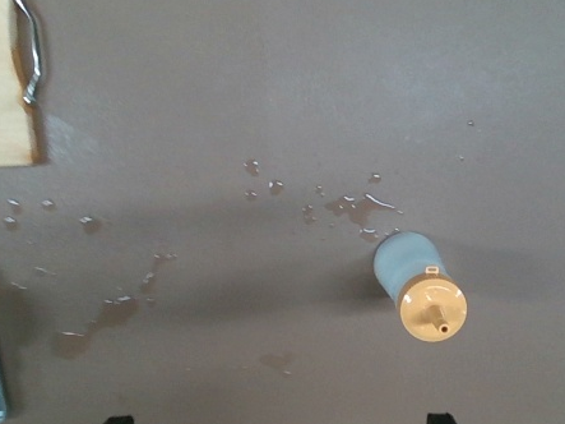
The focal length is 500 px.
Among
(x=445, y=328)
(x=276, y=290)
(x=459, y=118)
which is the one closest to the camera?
(x=445, y=328)

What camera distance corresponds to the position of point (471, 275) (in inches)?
20.88

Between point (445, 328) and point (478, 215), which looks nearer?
point (445, 328)

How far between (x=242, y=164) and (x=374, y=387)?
0.30m

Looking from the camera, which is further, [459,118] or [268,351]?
[268,351]

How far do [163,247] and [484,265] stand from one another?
35.6 centimetres

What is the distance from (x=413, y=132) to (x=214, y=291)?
280 mm

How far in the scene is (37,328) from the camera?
591 millimetres

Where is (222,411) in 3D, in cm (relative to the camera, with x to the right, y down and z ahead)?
(-7.2, 24.0, 58.4)

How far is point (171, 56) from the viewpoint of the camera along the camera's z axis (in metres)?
0.53

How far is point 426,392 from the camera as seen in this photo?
554 mm

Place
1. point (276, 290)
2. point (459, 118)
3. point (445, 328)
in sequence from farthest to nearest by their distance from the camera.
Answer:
point (276, 290)
point (459, 118)
point (445, 328)

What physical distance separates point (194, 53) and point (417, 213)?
28.9cm

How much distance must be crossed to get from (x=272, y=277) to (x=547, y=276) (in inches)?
12.03

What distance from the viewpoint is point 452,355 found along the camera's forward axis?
0.55 m

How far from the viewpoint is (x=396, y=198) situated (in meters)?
0.53

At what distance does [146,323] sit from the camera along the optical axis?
0.58 meters

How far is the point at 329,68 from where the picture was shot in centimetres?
51.6

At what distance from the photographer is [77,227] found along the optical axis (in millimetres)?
569

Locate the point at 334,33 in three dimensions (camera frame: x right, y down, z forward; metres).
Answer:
(0.054, -0.181, 0.510)

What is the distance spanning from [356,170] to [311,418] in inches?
11.68

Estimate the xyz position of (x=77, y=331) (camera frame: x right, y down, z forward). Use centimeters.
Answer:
(-24.0, 14.1, 58.7)

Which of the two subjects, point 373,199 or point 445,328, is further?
point 373,199
